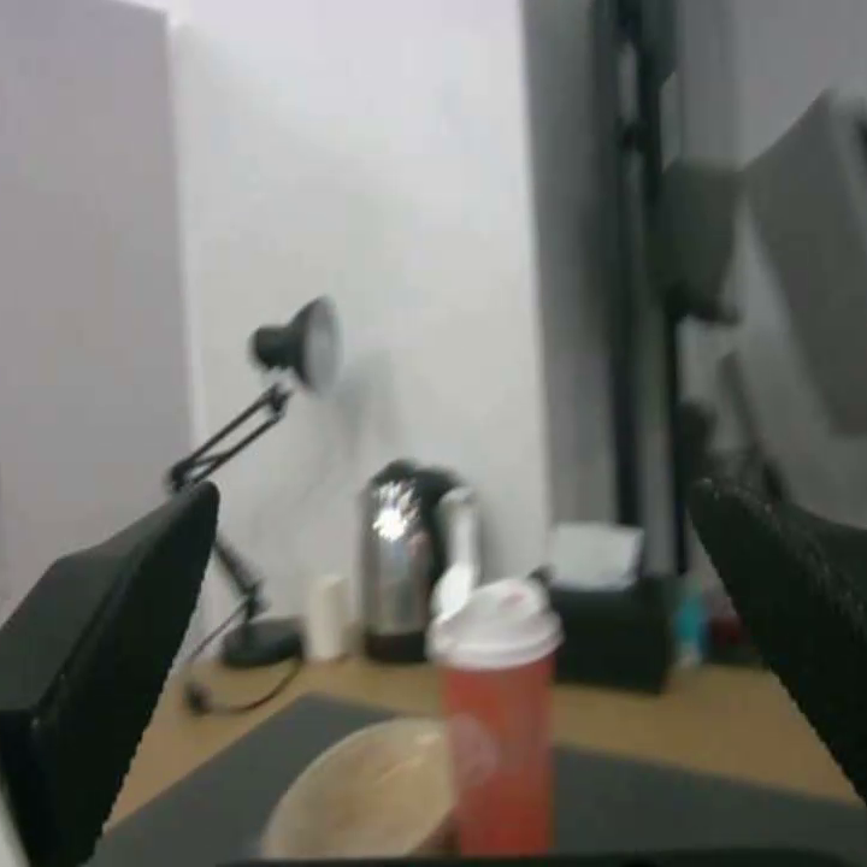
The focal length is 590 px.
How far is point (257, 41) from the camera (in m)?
1.204
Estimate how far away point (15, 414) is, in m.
1.159
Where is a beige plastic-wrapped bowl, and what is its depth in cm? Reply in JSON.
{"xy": [367, 802], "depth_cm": 52.9}
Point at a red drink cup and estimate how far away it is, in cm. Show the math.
Location: (496, 724)
Edges: (446, 716), (550, 716)
Apparent size = 550 − 446 = 104 px
True size ≈ 7.1 cm
Distance from the camera = focal length × true size / apparent size = 590 × 7.1 / 104 = 40.3 cm
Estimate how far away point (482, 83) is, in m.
0.944
